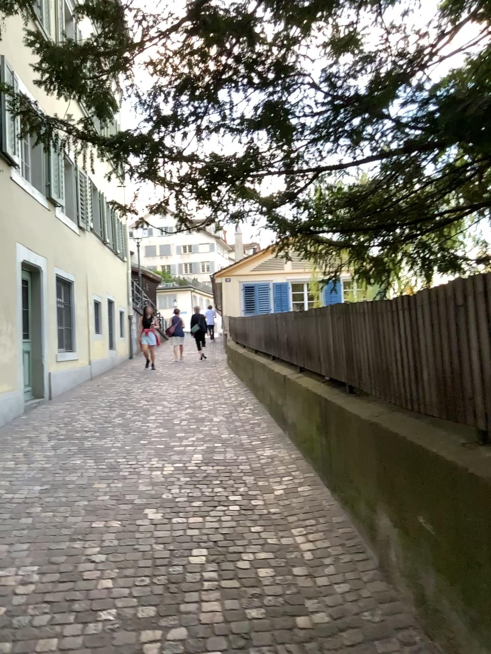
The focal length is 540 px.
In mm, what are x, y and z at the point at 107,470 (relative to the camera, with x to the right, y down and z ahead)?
(-1188, 1304, 4723)

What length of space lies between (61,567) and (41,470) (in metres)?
1.85

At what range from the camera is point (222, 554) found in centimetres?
317

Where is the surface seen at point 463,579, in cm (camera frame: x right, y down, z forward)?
(77, 91, 191)

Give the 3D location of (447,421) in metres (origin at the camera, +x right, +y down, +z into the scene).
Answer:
(0.87, 0.44, 2.34)

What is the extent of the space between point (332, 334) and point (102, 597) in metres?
2.42

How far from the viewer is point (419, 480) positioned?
231 cm

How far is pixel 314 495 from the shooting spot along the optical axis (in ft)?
13.1

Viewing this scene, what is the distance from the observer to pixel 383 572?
2758mm

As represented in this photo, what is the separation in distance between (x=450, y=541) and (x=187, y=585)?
1.45 m

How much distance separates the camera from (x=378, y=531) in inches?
113

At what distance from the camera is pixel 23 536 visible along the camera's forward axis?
11.1 feet

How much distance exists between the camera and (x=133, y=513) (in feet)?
12.4

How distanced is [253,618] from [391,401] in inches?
51.9

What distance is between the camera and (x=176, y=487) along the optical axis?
4289 mm

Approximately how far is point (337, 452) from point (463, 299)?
1.86 meters

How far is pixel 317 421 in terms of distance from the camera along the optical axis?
14.2 feet
